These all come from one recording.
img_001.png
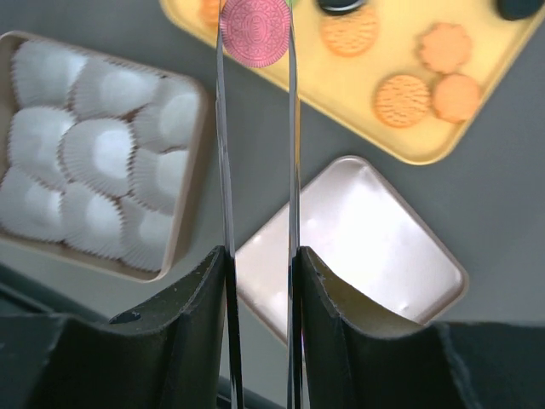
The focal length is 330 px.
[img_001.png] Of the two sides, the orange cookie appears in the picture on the right.
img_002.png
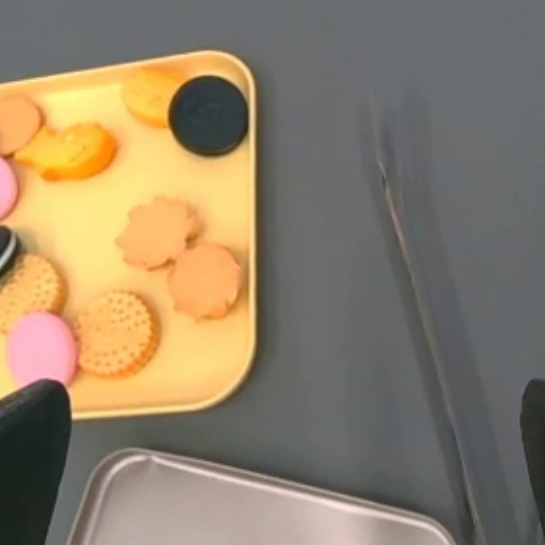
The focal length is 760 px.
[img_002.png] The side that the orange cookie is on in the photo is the left.
